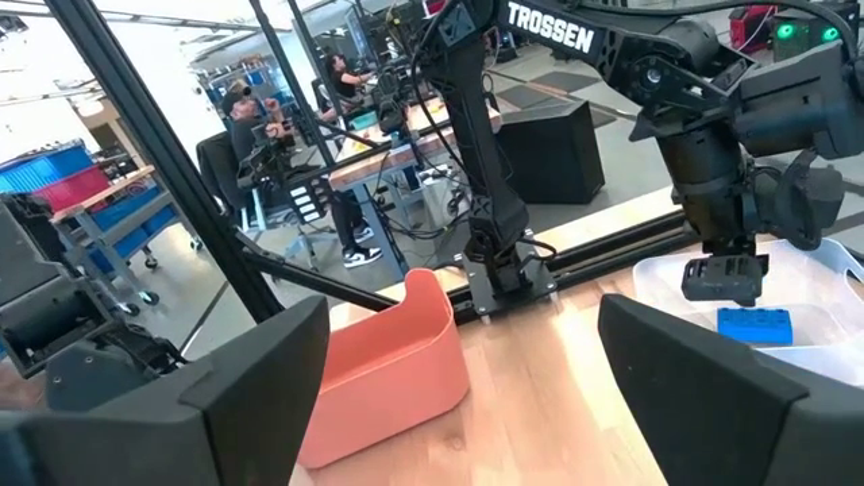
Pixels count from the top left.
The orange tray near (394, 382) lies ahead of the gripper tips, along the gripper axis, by 296 millimetres.
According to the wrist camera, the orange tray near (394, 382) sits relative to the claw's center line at 257 millimetres down.
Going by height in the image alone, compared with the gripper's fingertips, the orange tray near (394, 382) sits lower.
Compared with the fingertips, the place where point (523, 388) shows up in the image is lower.
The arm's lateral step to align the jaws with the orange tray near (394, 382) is 49 millimetres to the left.
